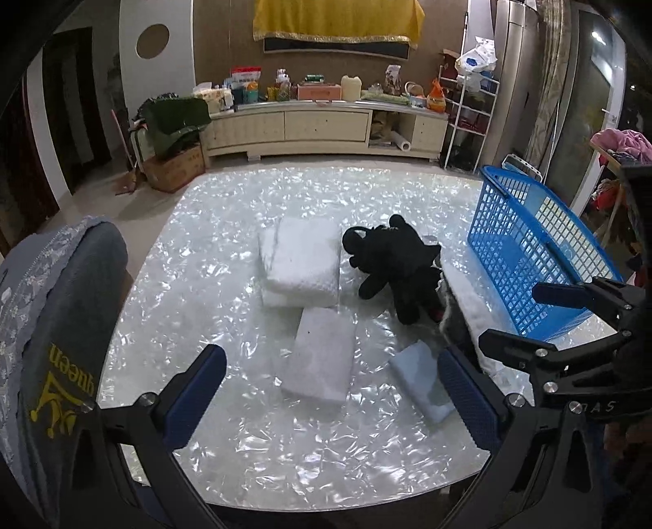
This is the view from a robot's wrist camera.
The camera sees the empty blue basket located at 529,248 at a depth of 225 millimetres.
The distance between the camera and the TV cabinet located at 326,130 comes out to 1439 millimetres.
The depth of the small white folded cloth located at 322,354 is 221 millimetres.
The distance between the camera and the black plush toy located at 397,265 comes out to 267 millimetres.
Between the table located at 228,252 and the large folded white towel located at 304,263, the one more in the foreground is the large folded white towel.
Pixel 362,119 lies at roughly 1394 millimetres from the camera.
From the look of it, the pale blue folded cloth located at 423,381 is 216 millimetres from the camera.
